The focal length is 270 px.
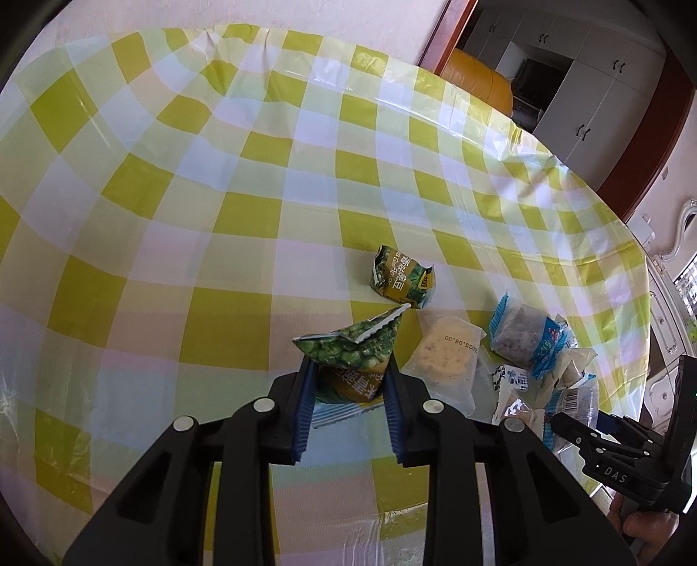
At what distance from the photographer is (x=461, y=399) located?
0.462ft

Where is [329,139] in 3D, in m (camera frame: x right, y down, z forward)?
(-0.026, -0.197, 0.311)

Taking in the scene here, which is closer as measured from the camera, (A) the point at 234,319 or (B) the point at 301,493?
(B) the point at 301,493

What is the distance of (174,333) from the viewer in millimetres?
141

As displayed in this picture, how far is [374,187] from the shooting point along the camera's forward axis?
0.993ft

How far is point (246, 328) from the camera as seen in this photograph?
16.1 centimetres

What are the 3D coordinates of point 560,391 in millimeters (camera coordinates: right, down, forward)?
(192, 92, 175)

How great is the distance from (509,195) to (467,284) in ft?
0.884

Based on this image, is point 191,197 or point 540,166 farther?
point 540,166

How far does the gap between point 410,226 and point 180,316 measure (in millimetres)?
240

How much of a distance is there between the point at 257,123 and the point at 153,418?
327mm

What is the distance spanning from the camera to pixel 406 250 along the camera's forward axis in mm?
259

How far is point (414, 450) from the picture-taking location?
2.45 inches

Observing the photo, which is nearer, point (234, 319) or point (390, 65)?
point (234, 319)

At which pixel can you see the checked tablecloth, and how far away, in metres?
(174, 218), 0.185 metres

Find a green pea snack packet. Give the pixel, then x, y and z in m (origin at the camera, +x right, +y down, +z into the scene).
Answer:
[349, 353], at (0.000, 0.023, 0.096)

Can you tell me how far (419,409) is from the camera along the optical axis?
76 mm

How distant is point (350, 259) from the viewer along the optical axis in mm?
226

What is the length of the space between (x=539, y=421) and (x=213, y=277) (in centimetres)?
27.1

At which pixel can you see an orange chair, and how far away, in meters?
(479,83), 0.921 meters
